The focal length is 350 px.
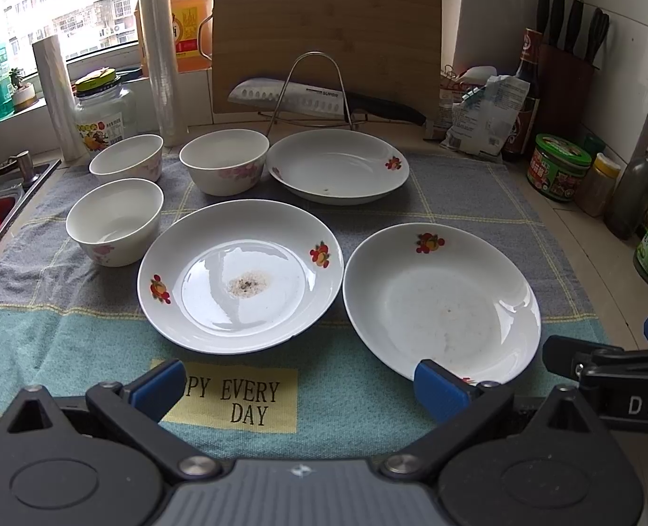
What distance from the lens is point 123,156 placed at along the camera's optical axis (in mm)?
437

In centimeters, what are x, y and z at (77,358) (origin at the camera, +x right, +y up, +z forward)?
(-21.6, -8.3, 24.5)

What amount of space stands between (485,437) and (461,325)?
0.232 metres

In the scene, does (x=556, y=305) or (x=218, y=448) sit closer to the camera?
(x=218, y=448)

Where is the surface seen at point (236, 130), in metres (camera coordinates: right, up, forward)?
(-0.114, 0.178, 0.438)

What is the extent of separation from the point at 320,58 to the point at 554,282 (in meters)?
0.438

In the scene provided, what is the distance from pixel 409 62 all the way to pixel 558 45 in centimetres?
32.3

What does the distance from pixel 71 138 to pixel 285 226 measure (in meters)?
0.476

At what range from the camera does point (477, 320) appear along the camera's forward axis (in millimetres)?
296

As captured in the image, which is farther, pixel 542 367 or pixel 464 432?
pixel 542 367

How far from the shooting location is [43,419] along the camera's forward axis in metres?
0.065

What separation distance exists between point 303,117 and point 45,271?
419mm

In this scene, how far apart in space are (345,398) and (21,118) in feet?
2.665

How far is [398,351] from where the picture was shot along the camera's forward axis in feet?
0.889

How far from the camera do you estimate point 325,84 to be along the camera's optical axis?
18.91 inches

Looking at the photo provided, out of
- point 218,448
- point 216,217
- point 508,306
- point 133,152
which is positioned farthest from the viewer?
point 133,152

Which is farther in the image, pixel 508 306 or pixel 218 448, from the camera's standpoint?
pixel 508 306

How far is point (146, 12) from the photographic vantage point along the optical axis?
0.368 metres

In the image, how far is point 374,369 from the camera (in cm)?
26.5

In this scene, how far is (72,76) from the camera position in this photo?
1.815 feet

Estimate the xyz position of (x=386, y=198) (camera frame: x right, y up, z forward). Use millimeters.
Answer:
(78, 81, 432)

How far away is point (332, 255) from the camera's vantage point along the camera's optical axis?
315mm

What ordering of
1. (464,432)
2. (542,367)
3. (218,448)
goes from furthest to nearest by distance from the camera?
(542,367) > (218,448) > (464,432)
